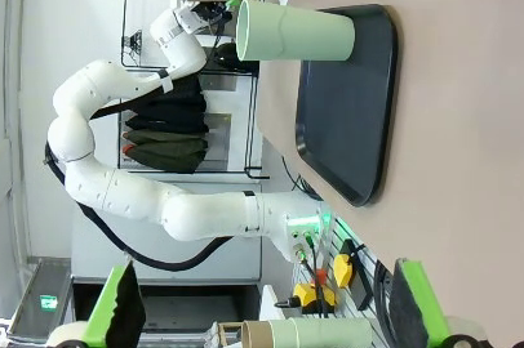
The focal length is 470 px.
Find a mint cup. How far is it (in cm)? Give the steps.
Position in the image: (272, 31)
Edges: (236, 30), (354, 30)
Size in pixels = 354 - 236 = 118 px
True size ~ 16.6 cm
Distance from the camera = focal length * true size / size in pixels = 470 * 16.6 / 118 = 66.1 cm
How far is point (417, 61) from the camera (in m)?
0.48
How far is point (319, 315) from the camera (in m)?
1.03
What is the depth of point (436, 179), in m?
0.45
